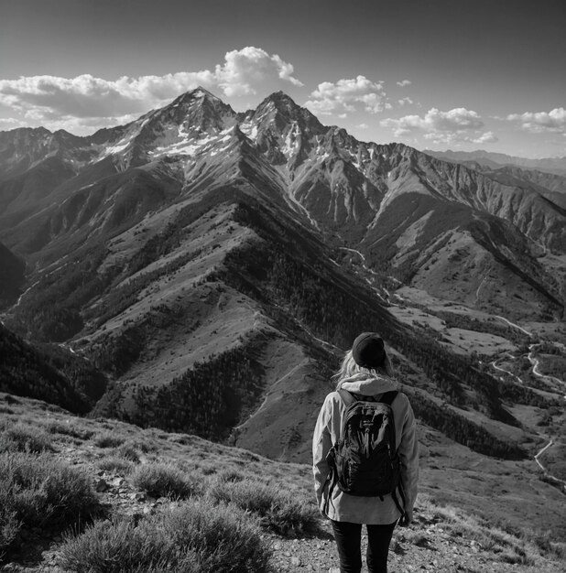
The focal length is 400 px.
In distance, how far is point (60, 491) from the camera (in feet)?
33.5

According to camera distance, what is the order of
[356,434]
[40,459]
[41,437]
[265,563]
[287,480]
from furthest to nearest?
[287,480]
[41,437]
[40,459]
[265,563]
[356,434]

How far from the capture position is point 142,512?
11531 millimetres

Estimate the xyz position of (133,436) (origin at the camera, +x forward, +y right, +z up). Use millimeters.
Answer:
(31672, -11758, -11758)

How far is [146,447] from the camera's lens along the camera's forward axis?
25.0 m

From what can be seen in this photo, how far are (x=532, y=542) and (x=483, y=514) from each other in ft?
148

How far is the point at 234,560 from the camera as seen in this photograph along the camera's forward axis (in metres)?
8.70

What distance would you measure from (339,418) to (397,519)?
217cm

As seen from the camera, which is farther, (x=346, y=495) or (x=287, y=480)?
(x=287, y=480)

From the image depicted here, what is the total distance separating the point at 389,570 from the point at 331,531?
2.08 m

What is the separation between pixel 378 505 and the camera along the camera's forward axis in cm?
740

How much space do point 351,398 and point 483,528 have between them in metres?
18.2

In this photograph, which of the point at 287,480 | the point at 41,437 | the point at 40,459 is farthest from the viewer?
the point at 287,480

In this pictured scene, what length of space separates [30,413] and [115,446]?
65.3 ft

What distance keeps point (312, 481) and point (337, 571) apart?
20693 millimetres

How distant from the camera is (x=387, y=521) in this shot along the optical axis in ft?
24.3

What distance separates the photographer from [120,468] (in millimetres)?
15086

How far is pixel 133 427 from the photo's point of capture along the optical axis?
4316cm

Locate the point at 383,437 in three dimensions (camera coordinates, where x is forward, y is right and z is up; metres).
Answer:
(7.00, 1.74, -2.61)

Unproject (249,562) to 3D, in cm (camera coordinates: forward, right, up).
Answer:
(893, -74, -611)

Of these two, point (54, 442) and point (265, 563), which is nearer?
point (265, 563)

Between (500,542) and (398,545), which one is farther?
(500,542)

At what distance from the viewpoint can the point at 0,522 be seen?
852cm
